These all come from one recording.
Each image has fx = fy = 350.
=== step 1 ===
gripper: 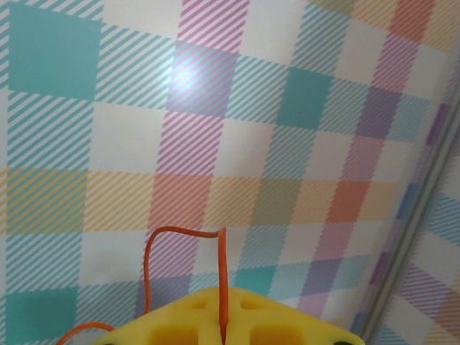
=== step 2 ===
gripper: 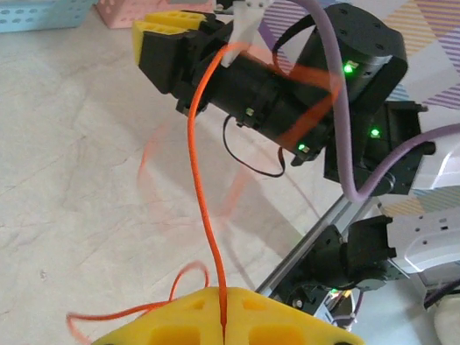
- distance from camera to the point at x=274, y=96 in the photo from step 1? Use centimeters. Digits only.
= 51.4
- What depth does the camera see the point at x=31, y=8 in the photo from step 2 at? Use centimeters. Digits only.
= 35.8
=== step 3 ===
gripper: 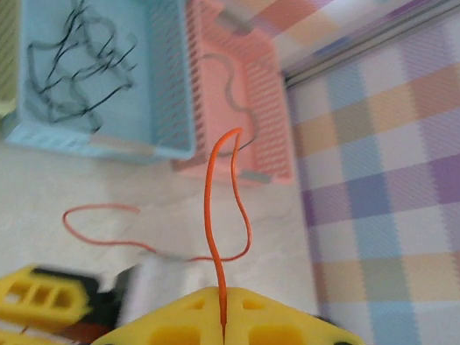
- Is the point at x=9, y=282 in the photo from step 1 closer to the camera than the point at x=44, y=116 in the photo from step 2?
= No
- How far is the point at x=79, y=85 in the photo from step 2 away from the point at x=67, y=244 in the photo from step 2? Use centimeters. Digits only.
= 19.5
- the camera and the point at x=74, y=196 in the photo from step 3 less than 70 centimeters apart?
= Yes
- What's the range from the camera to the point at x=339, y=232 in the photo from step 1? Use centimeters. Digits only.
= 70.1
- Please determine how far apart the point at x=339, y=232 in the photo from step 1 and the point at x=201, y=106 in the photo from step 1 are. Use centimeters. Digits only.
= 41.0
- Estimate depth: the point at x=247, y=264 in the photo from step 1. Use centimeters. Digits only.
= 61.3
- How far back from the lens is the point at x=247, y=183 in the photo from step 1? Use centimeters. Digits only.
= 54.8
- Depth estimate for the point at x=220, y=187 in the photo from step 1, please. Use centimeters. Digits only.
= 52.7
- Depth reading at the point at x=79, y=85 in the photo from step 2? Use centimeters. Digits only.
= 41.3
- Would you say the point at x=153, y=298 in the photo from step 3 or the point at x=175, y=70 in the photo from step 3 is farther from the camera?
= point at x=175, y=70 in the photo from step 3
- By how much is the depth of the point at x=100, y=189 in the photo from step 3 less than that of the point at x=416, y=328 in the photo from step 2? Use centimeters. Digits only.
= 26.9
